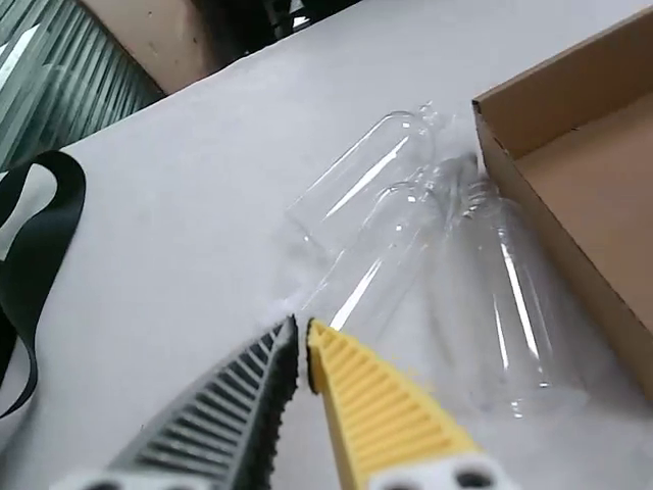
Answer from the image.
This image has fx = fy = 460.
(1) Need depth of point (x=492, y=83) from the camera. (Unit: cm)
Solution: The camera is 29.3 cm from point (x=492, y=83).
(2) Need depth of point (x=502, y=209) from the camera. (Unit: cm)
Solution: The camera is 24.2 cm from point (x=502, y=209).
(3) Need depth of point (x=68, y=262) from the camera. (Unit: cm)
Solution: The camera is 39.5 cm from point (x=68, y=262).
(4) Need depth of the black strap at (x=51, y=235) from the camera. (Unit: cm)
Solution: The camera is 41.1 cm from the black strap at (x=51, y=235).
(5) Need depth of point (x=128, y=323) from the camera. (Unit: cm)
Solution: The camera is 32.5 cm from point (x=128, y=323).
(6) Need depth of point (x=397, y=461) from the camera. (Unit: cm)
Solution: The camera is 8.3 cm from point (x=397, y=461).
